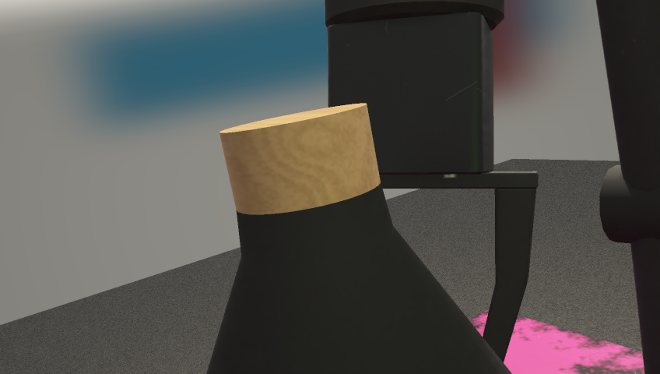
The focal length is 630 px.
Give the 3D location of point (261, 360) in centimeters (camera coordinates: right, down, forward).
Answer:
(-1.2, 3.1, 11.5)

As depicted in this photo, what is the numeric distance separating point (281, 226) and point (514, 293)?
5.68 inches

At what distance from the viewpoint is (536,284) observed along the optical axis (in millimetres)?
2953

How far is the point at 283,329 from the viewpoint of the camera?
0.11 metres

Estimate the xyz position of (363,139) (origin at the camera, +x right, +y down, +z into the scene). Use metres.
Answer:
(0.006, -0.009, 0.120)

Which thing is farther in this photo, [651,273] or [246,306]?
[651,273]

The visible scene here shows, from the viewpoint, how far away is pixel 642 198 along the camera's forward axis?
42.3 cm

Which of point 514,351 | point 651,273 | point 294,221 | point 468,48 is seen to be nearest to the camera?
point 294,221

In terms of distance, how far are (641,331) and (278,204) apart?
0.43 m

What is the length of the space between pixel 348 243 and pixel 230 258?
4.45 metres

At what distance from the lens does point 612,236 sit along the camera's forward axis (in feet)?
1.48

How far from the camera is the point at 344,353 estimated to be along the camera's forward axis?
0.11 m

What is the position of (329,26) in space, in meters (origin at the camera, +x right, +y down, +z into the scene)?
(0.000, -0.061, 0.240)

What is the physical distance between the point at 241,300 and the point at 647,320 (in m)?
0.41

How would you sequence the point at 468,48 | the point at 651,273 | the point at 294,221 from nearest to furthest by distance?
the point at 294,221 → the point at 468,48 → the point at 651,273

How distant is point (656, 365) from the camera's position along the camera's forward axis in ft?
1.48

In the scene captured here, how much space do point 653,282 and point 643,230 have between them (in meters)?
0.04

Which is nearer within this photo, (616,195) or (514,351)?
(616,195)

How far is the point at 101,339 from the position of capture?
131.38 inches

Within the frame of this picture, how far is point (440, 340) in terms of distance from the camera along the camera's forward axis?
118mm

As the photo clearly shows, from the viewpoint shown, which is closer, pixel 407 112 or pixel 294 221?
pixel 294 221

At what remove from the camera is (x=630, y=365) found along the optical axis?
0.60 metres

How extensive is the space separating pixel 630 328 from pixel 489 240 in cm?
141.7
